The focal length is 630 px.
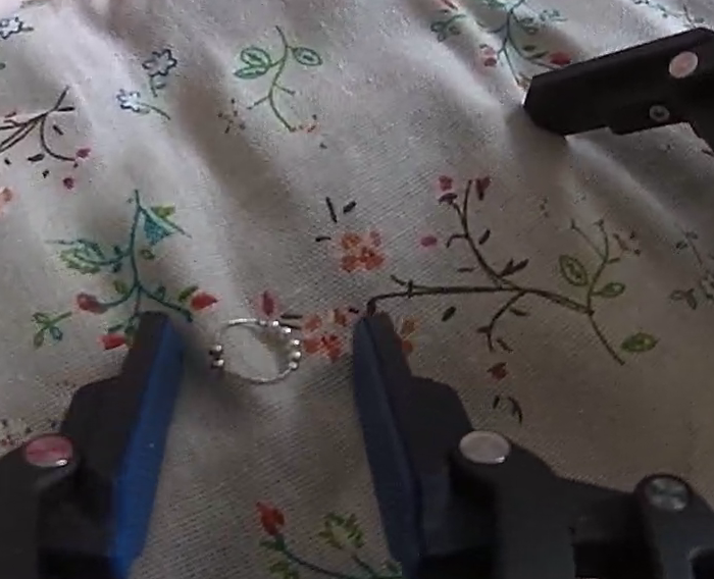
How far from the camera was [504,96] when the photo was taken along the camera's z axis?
151 mm

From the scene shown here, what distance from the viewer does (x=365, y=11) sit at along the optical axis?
0.525 feet

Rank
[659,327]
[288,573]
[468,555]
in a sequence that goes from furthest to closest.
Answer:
[659,327]
[288,573]
[468,555]

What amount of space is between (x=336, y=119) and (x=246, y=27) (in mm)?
40

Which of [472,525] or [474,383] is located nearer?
[472,525]

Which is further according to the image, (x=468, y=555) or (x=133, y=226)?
(x=133, y=226)

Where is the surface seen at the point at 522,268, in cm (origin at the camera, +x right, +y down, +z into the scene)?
(3.6, -0.4, 13.3)

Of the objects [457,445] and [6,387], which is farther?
[6,387]

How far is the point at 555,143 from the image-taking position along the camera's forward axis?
0.145m

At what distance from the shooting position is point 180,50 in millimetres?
154

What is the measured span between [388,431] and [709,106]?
88 millimetres

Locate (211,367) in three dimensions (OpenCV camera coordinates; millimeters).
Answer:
(-28, 16, 120)

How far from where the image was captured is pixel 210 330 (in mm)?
123

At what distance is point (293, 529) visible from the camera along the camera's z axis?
10.7cm

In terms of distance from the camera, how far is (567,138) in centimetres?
14.5

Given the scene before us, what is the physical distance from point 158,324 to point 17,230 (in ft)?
0.158

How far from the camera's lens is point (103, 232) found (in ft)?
0.428

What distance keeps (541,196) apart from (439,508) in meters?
0.085

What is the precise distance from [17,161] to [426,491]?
0.399ft

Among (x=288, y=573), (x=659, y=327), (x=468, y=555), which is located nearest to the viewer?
(x=468, y=555)

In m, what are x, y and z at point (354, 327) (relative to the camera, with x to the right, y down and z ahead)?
(0.000, 0.008, 0.126)

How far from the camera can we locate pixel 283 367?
0.121m
